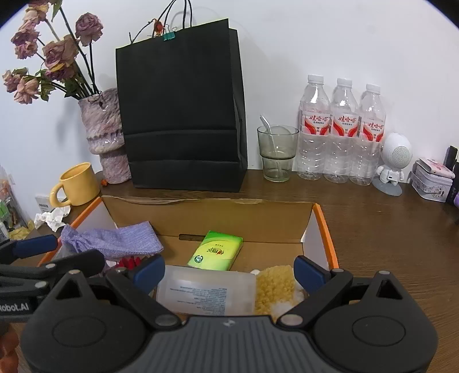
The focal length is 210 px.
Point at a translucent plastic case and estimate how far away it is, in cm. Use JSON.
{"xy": [206, 290], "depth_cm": 16.6}
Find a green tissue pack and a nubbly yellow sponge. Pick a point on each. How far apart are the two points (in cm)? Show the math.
Green tissue pack: at (216, 250), depth ≈ 26.6 cm
Nubbly yellow sponge: at (274, 287), depth ≈ 17.9 cm
Difference across the image ≈ 6.0 cm
Depth difference = 26.6 - 17.9 = 8.7 cm
Distance = √(difference across the image² + depth difference²) = √(6.0² + 8.7²) = 10.6 cm
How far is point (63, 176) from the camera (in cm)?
41.9
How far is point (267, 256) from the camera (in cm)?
28.1
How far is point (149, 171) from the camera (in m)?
0.442
